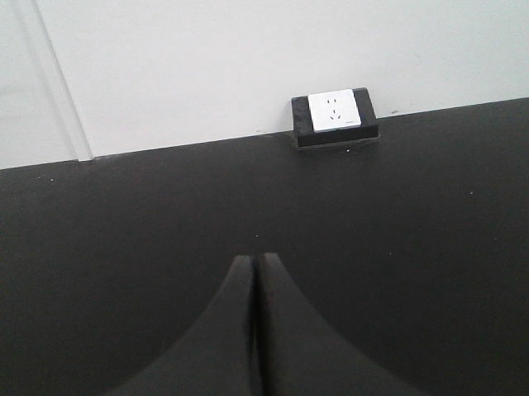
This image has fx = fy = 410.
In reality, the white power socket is 8 centimeters wide.
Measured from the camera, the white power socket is 75 centimeters away.
